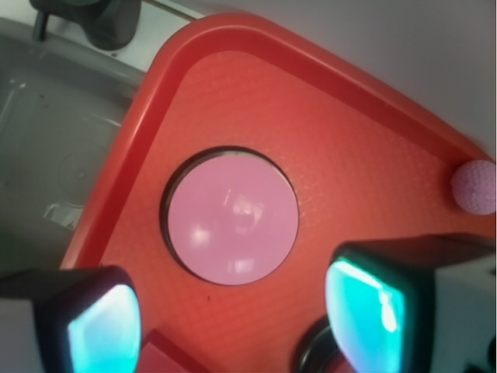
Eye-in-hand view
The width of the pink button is 6.9 centimeters.
